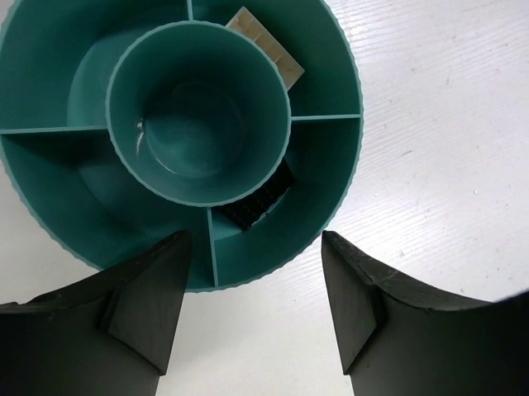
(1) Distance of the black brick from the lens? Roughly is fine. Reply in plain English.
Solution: Roughly 0.20 m.
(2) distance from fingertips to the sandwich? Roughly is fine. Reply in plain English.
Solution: This photo doesn't show any sandwich.
